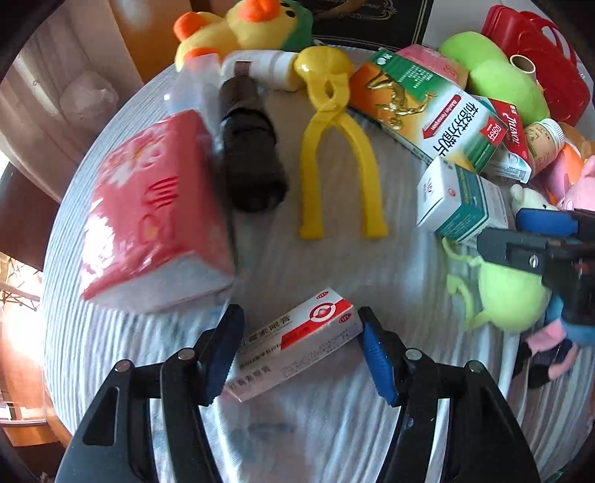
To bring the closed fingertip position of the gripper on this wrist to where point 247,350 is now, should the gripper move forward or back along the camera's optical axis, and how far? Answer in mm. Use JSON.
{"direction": "back", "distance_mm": 31}

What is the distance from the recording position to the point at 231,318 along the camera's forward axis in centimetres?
9.7

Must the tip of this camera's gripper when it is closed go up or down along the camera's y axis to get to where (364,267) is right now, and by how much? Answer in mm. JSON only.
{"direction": "up", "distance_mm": 25}

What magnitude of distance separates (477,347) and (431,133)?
0.15m

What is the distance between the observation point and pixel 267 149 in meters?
0.12

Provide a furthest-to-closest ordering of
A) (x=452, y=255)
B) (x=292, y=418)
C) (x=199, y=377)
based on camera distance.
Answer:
(x=452, y=255), (x=292, y=418), (x=199, y=377)

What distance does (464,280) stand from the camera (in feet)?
0.37

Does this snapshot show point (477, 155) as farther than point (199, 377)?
Yes

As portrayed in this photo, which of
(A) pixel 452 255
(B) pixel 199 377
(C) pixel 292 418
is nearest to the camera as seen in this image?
(B) pixel 199 377

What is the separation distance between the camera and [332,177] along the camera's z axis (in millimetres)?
138

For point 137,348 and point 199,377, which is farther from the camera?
point 137,348

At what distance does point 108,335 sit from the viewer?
0.337ft

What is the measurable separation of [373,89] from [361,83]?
0.01 m

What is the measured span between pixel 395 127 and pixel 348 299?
132 mm

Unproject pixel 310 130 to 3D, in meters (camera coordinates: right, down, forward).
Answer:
(0.009, -0.078, 0.135)

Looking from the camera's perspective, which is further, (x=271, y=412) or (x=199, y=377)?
(x=271, y=412)

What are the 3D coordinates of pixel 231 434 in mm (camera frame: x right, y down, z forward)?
(-34, 97, 87)

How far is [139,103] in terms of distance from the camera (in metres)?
0.19

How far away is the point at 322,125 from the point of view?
134 mm

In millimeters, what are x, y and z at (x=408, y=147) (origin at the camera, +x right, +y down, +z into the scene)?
(85, -78, 146)

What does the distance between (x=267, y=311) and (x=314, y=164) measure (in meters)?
0.09

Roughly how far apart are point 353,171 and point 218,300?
114 millimetres

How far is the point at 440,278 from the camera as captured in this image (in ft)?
0.38

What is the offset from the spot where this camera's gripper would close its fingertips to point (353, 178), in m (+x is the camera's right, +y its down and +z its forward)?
(0.037, -0.080, 0.008)

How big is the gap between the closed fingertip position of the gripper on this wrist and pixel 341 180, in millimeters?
84

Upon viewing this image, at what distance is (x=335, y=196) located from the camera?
134 millimetres

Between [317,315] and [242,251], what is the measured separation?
5.3cm
